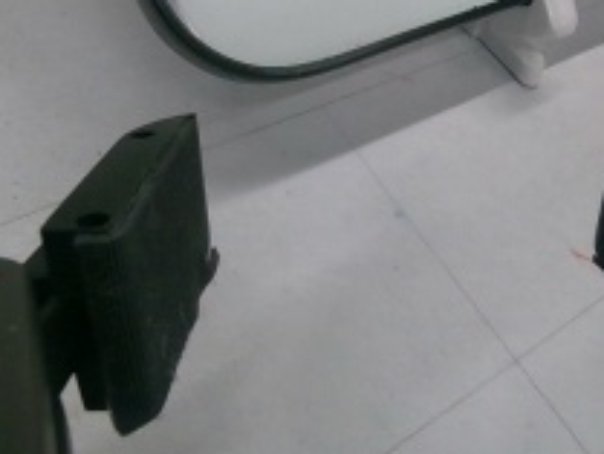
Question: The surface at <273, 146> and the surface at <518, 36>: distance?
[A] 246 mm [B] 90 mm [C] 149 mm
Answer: B

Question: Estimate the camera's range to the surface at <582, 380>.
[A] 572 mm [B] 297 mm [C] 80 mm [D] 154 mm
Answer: D

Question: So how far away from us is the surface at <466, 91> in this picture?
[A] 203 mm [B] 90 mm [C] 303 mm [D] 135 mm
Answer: A

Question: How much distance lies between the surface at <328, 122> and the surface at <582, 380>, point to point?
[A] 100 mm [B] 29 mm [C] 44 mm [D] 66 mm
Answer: A

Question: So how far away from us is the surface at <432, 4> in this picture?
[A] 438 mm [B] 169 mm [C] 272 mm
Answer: B

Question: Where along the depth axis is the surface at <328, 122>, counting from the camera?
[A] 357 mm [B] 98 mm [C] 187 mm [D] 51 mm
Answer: C

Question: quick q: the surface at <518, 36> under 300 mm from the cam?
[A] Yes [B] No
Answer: A

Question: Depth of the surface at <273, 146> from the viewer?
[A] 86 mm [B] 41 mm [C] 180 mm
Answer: C

